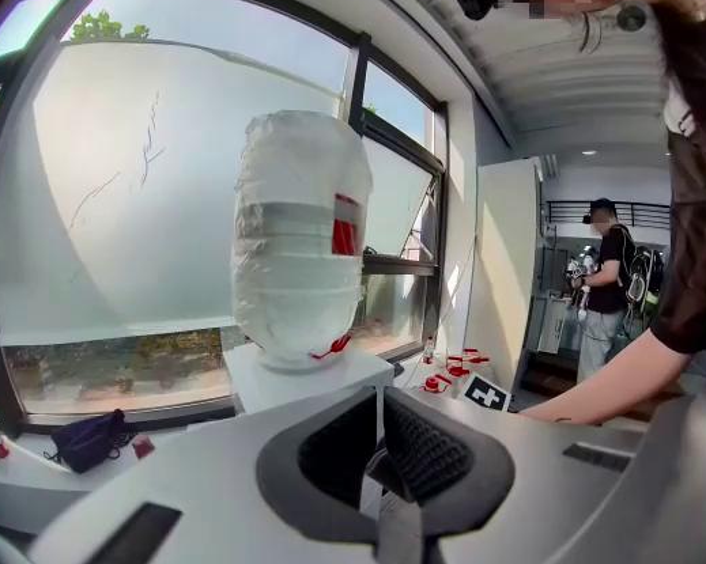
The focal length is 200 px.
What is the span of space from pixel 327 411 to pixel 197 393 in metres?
1.069

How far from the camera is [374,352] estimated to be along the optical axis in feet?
4.614

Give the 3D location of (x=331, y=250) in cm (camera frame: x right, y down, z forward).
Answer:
(-3.6, -5.1, 33.3)

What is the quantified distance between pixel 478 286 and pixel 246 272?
1.452 meters

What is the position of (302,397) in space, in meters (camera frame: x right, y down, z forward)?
(-0.083, 0.182, 0.300)

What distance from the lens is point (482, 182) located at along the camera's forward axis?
48.80 inches

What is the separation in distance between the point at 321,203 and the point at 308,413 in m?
0.298

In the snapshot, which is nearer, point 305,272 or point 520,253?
point 305,272

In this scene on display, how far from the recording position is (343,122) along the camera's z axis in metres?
0.328

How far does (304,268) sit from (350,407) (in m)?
0.256

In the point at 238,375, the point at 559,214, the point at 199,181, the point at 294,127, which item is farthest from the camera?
the point at 559,214

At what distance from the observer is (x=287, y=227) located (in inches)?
11.88

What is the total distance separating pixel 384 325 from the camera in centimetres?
148.0

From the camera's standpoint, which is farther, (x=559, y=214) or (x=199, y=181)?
(x=559, y=214)

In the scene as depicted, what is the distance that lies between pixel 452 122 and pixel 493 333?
1.762 m

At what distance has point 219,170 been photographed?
723 millimetres

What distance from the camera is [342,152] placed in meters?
0.331

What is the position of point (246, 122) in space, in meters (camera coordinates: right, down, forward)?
(-0.484, -0.694, 0.741)

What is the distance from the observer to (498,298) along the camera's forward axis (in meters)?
1.188

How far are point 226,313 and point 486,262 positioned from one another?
1550mm

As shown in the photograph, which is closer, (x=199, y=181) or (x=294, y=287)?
(x=294, y=287)

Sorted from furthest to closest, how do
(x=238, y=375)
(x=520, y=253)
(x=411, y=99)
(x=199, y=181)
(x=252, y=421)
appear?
(x=411, y=99)
(x=520, y=253)
(x=199, y=181)
(x=238, y=375)
(x=252, y=421)

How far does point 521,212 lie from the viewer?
1.037m
